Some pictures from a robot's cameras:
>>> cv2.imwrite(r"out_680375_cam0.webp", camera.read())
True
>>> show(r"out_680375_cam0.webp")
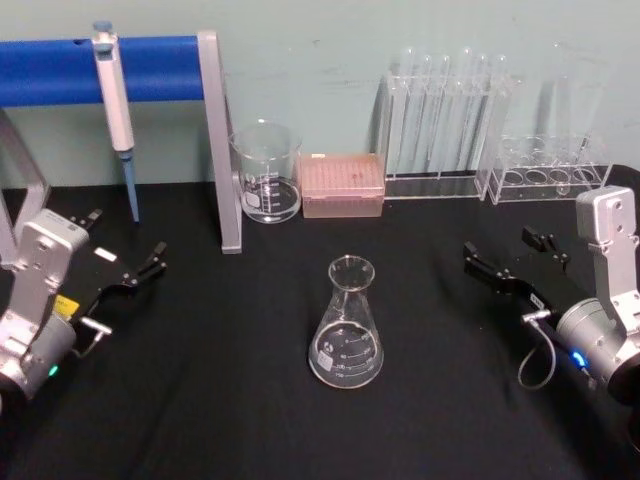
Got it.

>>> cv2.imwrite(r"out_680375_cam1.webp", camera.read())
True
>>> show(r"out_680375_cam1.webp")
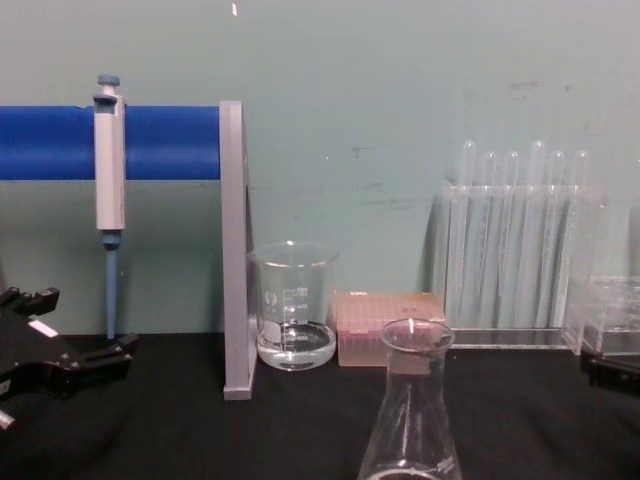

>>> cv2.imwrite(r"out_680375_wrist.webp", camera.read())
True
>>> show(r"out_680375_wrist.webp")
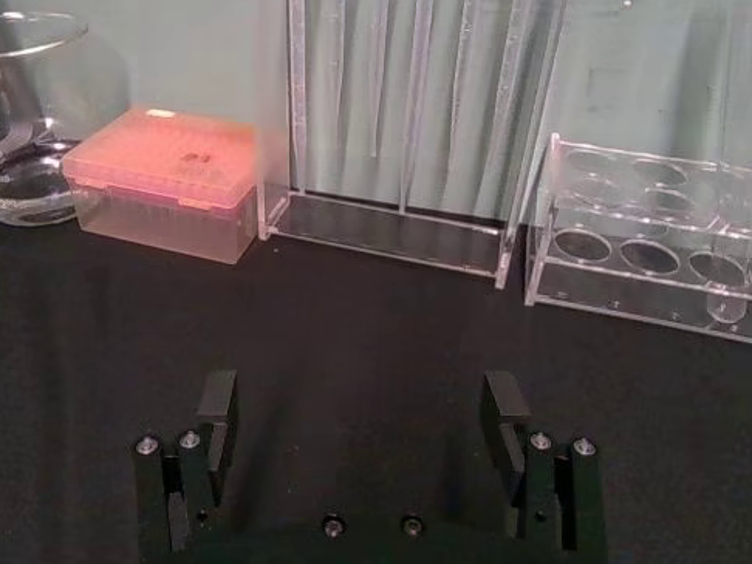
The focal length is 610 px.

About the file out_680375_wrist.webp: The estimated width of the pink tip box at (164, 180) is 119 mm.
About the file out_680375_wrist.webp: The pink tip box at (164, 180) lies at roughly 355 mm from the camera.
